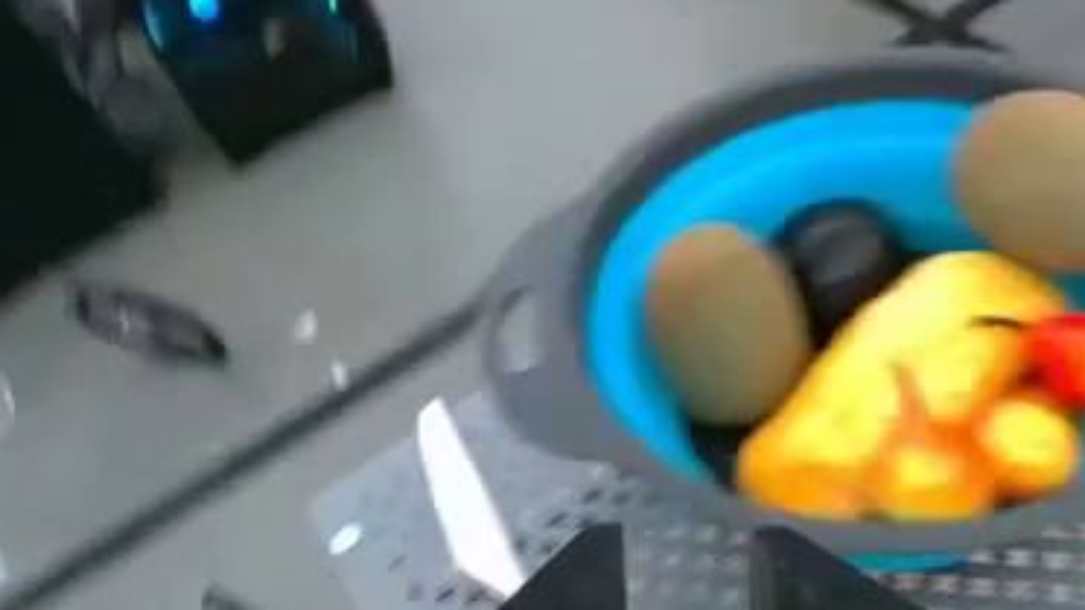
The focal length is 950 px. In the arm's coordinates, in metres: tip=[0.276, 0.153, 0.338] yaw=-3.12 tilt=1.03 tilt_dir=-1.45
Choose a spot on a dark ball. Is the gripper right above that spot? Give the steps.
Dark ball: pixel (835, 249)
Spot straight below the gripper: below the image
Error right in the image: about 0.044 m
Error up in the image: about 0.176 m
Image right, in the arm's axes = (cos(yaw), sin(yaw)) = (cos(-3.12), sin(-3.12)) = (-1.000, -0.022)
Image up, in the arm's axes = (-sin(yaw), cos(yaw)) = (0.022, -1.000)
Move = error right * image right + error up * image up = 0.044 * (-1.000, -0.022) + 0.176 * (0.022, -1.000) = (-0.040, -0.177) m
Target = tip + move = (0.276, 0.153) + (-0.040, -0.177) = (0.236, -0.024) m
Distance to move = sqrt((-0.040)^2 + (-0.177)^2) = 0.181 m
Lined up (within 0.02 m)? 0.181 >= 0.02, so no
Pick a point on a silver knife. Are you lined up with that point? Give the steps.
Silver knife: pixel (456, 485)
Spot straight below the gripper: below the image
Error right in the image: about -0.100 m
Error up in the image: about 0.147 m
Image right, in the arm's axes = (cos(yaw), sin(yaw)) = (cos(-3.12), sin(-3.12)) = (-1.000, -0.022)
Image up, in the arm's axes = (-sin(yaw), cos(yaw)) = (0.022, -1.000)
Move = error right * image right + error up * image up = -0.100 * (-1.000, -0.022) + 0.147 * (0.022, -1.000) = (0.103, -0.145) m
Target = tip + move = (0.276, 0.153) + (0.103, -0.145) = (0.379, 0.008) m
Distance to move = sqrt(0.103^2 + (-0.145)^2) = 0.178 m
Lined up (within 0.02 m)? 0.178 >= 0.02, so no
